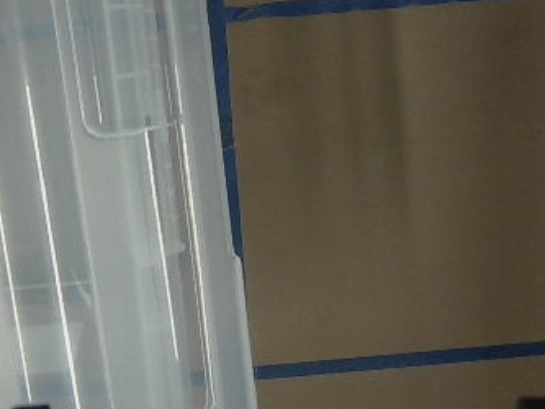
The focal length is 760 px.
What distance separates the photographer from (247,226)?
50.0 centimetres

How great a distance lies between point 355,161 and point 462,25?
10.8 cm

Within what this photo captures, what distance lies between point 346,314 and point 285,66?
171mm

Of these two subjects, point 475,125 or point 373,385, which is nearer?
point 475,125

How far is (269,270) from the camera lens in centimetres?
50.9

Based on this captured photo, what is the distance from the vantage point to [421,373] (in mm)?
535

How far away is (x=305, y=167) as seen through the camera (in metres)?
0.49

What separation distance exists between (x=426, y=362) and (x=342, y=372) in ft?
0.19

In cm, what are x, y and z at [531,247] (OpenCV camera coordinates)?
(17.0, 2.8, 52.0)

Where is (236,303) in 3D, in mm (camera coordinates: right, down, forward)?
(-14, 39, 302)

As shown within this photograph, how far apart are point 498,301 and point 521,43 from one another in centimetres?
17.2

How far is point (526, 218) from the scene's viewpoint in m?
0.52

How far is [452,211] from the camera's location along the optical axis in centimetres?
50.9

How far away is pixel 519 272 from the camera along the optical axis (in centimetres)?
52.3

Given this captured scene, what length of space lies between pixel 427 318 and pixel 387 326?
0.03m

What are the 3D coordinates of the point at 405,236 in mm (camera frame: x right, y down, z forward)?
(87, 21, 511)

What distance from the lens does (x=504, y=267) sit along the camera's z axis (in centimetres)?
52.2

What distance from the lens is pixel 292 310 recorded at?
0.52 metres

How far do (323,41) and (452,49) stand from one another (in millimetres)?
82
